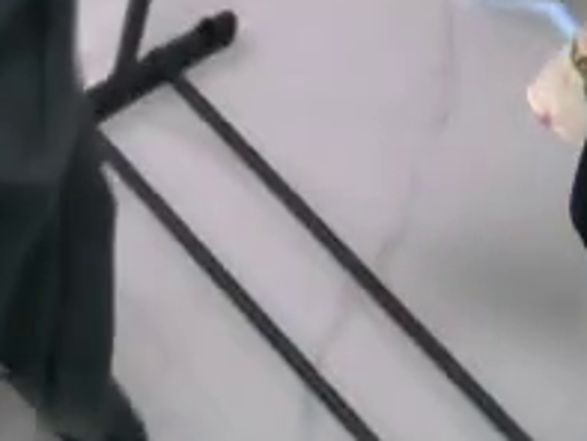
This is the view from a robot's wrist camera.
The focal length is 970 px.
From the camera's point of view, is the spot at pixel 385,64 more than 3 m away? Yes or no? no
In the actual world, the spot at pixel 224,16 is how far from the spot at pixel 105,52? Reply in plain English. Between the spot at pixel 224,16 and the spot at pixel 105,52, the distance is 0.17 m.
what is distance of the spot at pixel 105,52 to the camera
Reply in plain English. The distance between the camera and the spot at pixel 105,52 comes out to 1.23 m.
